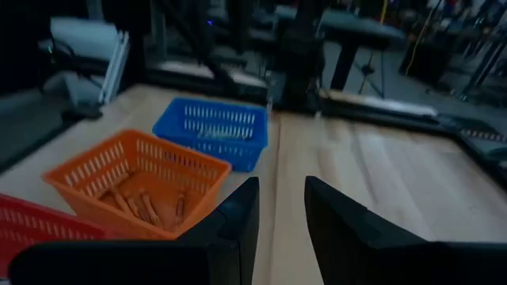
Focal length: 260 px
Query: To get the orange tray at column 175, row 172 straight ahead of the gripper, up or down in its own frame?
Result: Down
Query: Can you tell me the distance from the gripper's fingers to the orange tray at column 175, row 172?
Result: About 24.0cm
